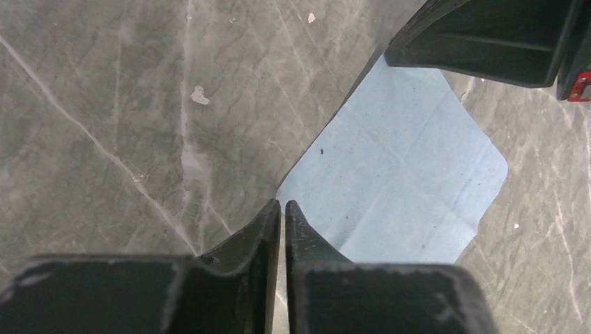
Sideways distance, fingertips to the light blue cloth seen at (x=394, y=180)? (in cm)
7.0 to the right

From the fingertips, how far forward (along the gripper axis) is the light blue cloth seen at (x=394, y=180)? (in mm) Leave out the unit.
36

